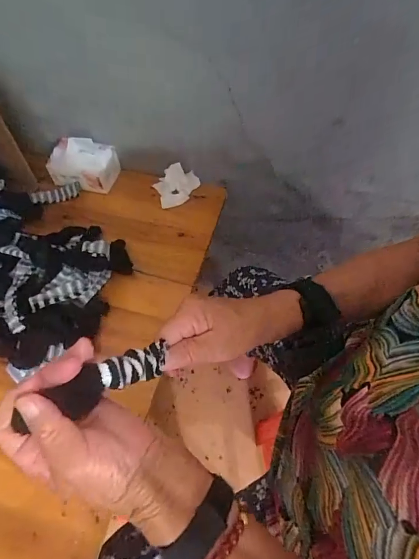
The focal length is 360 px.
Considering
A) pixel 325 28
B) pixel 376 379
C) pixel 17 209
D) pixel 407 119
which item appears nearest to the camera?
pixel 376 379

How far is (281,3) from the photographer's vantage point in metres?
0.42

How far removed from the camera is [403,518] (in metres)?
0.21

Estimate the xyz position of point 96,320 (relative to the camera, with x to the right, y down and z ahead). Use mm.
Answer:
(-199, 73, 636)

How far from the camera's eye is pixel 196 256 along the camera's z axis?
28.33 inches

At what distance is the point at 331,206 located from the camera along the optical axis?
0.77 meters

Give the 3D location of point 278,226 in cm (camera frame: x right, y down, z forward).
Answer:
(16.5, -12.7, 86.7)

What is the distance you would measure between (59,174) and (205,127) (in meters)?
0.33

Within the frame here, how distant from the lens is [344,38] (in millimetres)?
467

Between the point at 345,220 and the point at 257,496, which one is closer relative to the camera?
the point at 257,496

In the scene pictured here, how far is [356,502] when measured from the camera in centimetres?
25.9

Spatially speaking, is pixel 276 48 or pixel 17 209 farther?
pixel 17 209

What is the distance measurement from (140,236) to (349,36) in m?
0.48

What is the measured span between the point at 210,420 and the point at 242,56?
85.2cm

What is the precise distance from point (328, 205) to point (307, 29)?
366 mm

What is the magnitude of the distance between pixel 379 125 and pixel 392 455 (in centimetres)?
53.1

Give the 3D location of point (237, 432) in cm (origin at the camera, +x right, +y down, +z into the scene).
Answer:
(7.6, 41.7, 98.3)

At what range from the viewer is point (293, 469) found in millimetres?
409

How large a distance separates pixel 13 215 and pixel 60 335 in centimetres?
26.6

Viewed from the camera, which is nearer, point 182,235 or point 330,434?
point 330,434

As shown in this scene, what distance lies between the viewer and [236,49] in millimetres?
500

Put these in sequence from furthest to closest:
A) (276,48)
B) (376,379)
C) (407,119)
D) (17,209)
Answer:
(17,209), (407,119), (276,48), (376,379)

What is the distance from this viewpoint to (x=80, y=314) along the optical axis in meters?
0.63
